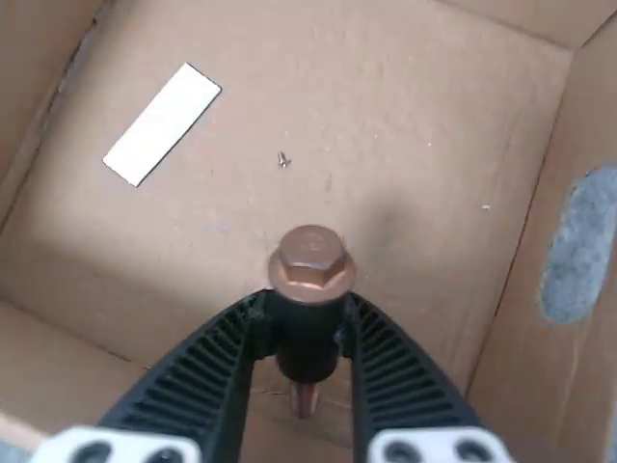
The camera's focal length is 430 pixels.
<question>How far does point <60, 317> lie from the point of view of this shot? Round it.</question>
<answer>16cm</answer>
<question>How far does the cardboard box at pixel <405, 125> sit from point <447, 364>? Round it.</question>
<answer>10cm</answer>
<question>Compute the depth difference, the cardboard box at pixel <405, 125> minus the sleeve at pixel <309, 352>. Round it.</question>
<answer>6cm</answer>
